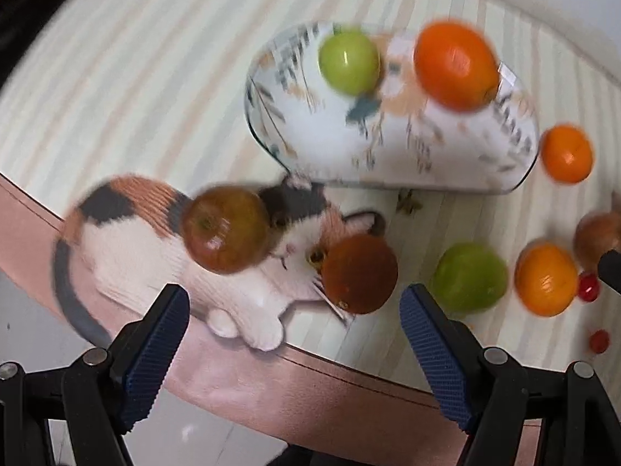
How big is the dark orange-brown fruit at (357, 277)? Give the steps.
Actual size ≈ 5.3 cm
Endpoints: (345, 309), (374, 236)
Size in pixels = √((374 − 345)² + (309 − 236)²) = 79 px
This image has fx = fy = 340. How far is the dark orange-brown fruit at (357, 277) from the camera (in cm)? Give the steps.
Distance from the camera = focal length × actual size / size in pixels = 340 × 5.3 / 79 = 22.8 cm
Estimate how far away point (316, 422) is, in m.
0.22
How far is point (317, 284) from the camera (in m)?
0.25
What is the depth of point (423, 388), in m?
0.23
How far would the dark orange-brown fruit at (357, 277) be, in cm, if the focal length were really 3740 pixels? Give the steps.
Distance from the camera = focal length × actual size / size in pixels = 3740 × 5.3 / 79 = 250.9 cm
